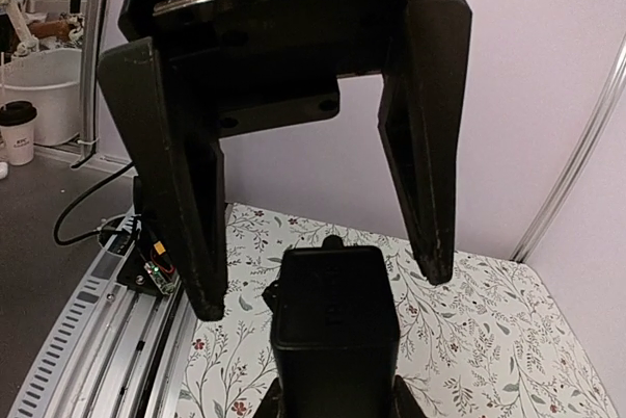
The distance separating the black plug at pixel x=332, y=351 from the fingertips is 4.0 centimeters.
